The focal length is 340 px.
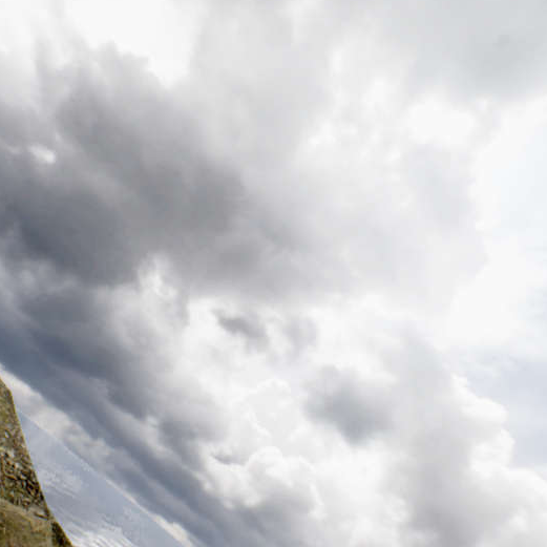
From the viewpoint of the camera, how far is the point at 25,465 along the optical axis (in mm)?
38855

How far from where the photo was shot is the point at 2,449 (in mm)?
37769

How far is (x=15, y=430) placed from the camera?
42.0 m

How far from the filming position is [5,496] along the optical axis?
33.9 m

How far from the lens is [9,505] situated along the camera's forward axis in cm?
1806

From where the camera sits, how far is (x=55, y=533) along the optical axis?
33.7 metres

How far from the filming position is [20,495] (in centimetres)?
3522
